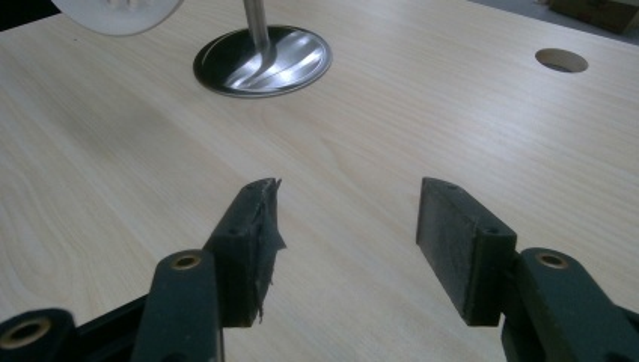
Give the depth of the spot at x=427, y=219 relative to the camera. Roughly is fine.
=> 10 centimetres
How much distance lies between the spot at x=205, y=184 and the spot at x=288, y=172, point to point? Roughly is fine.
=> 6 centimetres
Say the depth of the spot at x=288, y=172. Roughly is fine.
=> 25 centimetres
